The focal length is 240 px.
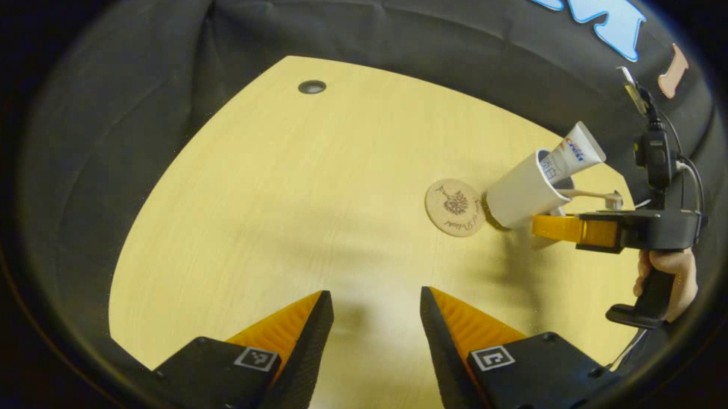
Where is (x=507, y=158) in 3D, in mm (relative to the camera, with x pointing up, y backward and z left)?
(98, -389, -274)

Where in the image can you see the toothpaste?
(575, 153)

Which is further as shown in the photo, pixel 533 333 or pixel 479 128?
pixel 479 128

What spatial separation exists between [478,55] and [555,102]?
276 mm

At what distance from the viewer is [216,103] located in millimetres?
641

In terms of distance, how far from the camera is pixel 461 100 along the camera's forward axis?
1.545 feet

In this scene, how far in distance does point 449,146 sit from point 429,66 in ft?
1.016

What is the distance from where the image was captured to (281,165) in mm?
326

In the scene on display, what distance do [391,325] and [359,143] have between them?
29.9cm

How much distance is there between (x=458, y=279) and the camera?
0.895 feet

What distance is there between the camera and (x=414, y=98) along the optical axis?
0.444 m

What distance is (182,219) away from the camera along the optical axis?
263 mm

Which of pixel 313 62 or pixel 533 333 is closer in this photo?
pixel 533 333

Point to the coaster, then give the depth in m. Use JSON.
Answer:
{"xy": [455, 207], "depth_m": 0.319}

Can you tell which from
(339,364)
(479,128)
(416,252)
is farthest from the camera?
(479,128)

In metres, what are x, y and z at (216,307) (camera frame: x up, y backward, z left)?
(-0.142, -0.221, 0.176)

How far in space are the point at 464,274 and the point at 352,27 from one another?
651 mm

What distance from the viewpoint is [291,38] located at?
1.582 ft

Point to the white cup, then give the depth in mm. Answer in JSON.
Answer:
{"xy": [523, 195], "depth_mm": 244}

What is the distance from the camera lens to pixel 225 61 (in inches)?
21.72
